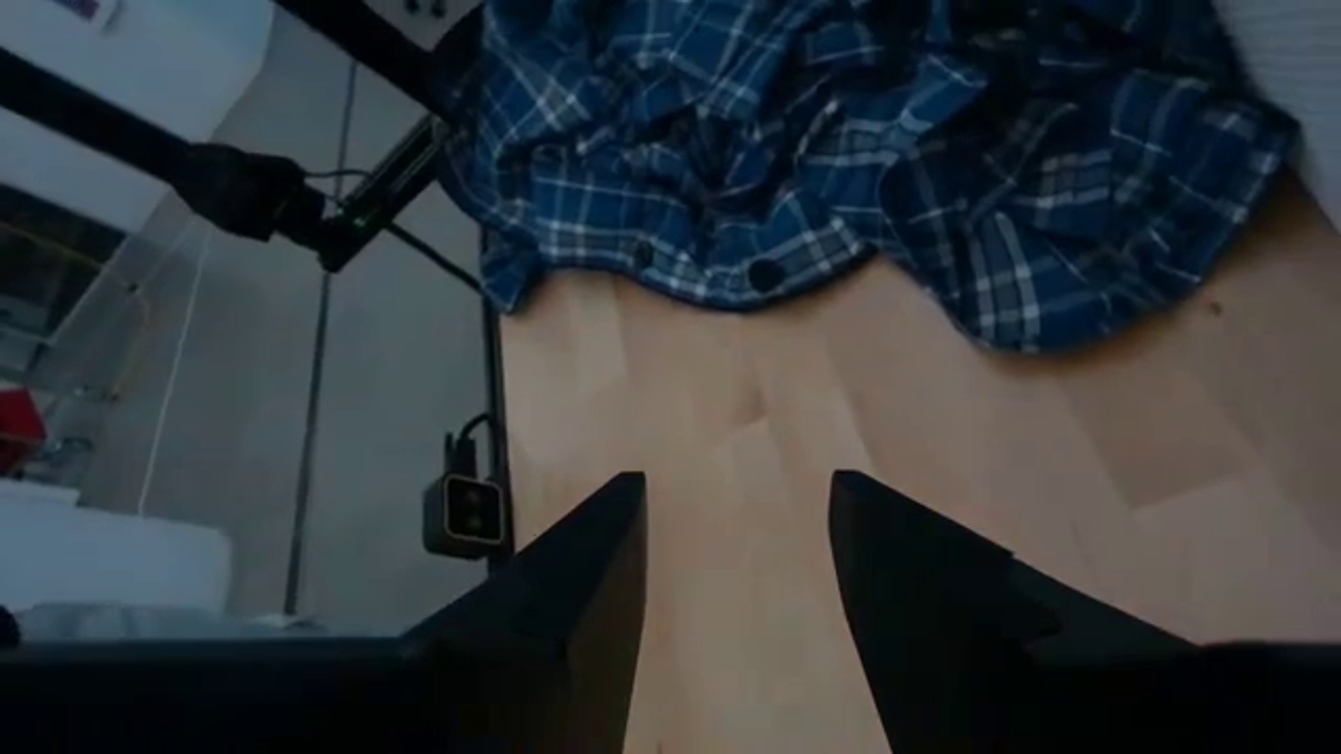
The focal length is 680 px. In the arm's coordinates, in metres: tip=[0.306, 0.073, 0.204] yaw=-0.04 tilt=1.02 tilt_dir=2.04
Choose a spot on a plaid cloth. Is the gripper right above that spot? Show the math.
Plaid cloth: at (715, 147)
Where the gripper would land: (1043, 632)
Error right in the picture ≈ -0.100 m
Error up in the picture ≈ 0.263 m
Picture right, in the arm's axes = (cos(yaw), sin(yaw)) = (cos(-0.04), sin(-0.04)) = (0.999, -0.040)
Picture up, in the arm's axes = (-sin(yaw), cos(yaw)) = (0.040, 0.999)
Move = error right × picture right + error up × picture up = -0.100 × (0.999, -0.040) + 0.263 × (0.040, 0.999) = (-0.089, 0.267) m
Goal = tip + move = (0.306, 0.073) + (-0.089, 0.267) = (0.217, 0.340) m
Distance to move = √((-0.089)² + 0.267²) = 0.281 m
Lined up (within 0.02 m)? 0.281 ≥ 0.02, so no
